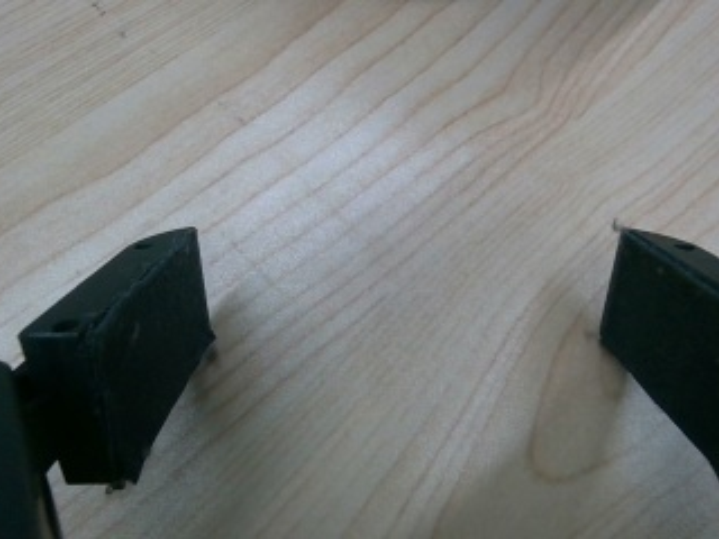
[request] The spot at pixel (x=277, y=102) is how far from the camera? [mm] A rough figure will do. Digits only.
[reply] 124
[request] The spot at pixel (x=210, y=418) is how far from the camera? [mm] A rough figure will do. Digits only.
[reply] 95
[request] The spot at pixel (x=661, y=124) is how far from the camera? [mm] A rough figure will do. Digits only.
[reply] 120
